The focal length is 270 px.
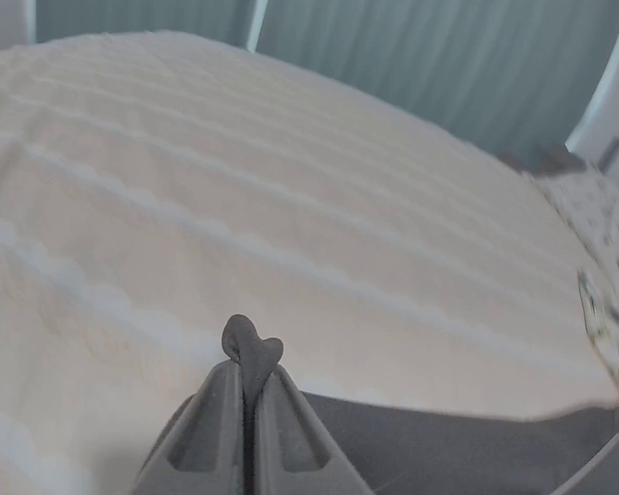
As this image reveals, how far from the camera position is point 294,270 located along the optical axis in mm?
178

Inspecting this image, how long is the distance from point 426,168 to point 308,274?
39.9cm

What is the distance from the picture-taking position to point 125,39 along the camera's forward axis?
1.664 ft

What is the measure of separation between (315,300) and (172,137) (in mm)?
205

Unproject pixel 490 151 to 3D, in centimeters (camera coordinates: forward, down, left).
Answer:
(135.6, -49.3, -101.2)

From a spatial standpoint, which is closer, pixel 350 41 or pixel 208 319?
pixel 208 319

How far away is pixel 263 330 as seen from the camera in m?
0.139

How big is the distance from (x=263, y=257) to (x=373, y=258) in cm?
9.4

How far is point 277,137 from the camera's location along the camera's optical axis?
0.318 meters

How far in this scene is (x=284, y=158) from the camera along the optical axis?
0.281 meters

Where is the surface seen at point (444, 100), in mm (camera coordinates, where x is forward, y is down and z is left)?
(1211, -694, -698)

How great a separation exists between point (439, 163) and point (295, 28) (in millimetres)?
1010

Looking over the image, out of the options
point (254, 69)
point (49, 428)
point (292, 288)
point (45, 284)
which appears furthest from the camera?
point (254, 69)

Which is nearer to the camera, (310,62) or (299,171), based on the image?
(299,171)

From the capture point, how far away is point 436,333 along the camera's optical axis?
0.192 meters

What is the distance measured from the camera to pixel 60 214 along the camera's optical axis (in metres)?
0.123

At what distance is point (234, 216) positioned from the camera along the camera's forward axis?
189mm

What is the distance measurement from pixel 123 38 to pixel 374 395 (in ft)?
3.018

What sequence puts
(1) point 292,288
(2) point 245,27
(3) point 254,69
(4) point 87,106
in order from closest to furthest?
(1) point 292,288
(4) point 87,106
(3) point 254,69
(2) point 245,27

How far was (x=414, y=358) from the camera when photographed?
16.9 centimetres

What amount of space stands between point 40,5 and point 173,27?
109.3cm

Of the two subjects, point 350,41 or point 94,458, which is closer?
point 94,458

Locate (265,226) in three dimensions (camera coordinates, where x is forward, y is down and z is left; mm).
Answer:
(195, -15, 31)
